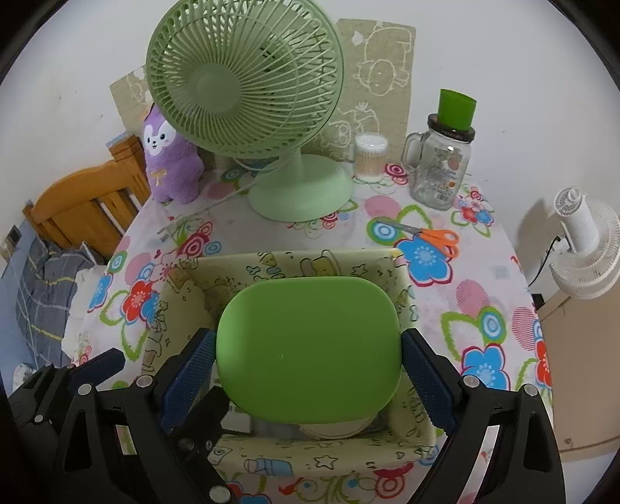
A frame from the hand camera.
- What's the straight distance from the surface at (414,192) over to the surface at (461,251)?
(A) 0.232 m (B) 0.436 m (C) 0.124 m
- C
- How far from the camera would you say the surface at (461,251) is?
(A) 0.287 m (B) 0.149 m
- A
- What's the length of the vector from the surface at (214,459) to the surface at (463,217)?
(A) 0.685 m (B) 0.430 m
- B
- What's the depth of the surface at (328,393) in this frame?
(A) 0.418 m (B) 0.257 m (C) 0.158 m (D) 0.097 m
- D
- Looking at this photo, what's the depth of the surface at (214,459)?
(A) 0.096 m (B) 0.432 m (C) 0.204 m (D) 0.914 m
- A
